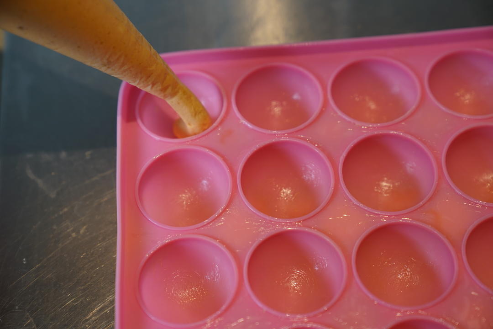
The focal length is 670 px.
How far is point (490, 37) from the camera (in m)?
0.28
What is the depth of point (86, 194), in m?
0.29
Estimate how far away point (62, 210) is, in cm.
29.0
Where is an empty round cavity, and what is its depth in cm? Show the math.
Location: (295, 273)
Edge pixels: (244, 273), (345, 271)
Span in pixels = √((345 - 244)² + (273 - 271)²) = 101 px
True span ≈ 4.0 cm
Distance = focal length × true span / span in pixels = 670 × 4.0 / 101 = 26.5 cm
